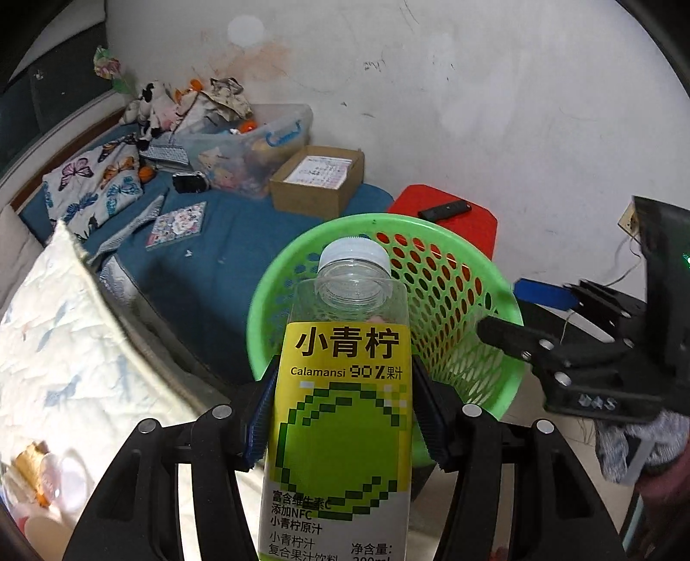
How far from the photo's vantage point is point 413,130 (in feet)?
2.133

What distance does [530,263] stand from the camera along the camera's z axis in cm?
73.3

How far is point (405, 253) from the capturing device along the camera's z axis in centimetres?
34.0

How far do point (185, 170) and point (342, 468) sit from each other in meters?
1.186

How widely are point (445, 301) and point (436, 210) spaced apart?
0.329 m

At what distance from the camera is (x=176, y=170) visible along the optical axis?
0.949m

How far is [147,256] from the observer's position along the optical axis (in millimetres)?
656

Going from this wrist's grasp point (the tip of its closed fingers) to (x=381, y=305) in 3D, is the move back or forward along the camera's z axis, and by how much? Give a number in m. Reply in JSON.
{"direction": "back", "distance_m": 0.021}

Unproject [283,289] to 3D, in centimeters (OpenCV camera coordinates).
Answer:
(-6.4, -0.4, 27.5)

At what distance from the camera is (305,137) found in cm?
79.2

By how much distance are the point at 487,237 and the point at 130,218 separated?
1.259 m

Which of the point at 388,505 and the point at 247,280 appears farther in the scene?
the point at 247,280

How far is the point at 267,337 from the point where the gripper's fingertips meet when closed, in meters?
0.121

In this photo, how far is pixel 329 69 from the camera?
23.65 inches

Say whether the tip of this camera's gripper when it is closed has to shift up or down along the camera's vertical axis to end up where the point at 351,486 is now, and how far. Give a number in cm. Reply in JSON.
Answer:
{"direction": "down", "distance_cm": 2.7}

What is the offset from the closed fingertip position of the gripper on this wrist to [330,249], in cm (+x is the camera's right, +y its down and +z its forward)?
(-0.7, -5.8, 0.5)

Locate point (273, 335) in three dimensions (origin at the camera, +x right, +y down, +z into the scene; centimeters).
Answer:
(-6.7, 3.9, 24.5)

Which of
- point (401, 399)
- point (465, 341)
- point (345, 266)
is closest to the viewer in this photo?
point (401, 399)

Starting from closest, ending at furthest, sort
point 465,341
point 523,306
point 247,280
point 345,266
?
1. point 345,266
2. point 465,341
3. point 247,280
4. point 523,306

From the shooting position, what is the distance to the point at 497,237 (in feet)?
2.468

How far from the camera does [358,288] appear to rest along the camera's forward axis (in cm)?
11.5

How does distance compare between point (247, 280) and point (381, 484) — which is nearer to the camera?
point (381, 484)

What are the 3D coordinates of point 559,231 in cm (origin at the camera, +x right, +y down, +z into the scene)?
(66.2, -19.2, 60.3)

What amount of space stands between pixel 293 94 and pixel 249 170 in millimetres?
332

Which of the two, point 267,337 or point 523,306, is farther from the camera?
point 523,306

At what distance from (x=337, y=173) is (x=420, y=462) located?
0.781 metres

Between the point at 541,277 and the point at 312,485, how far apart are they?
3.208 feet
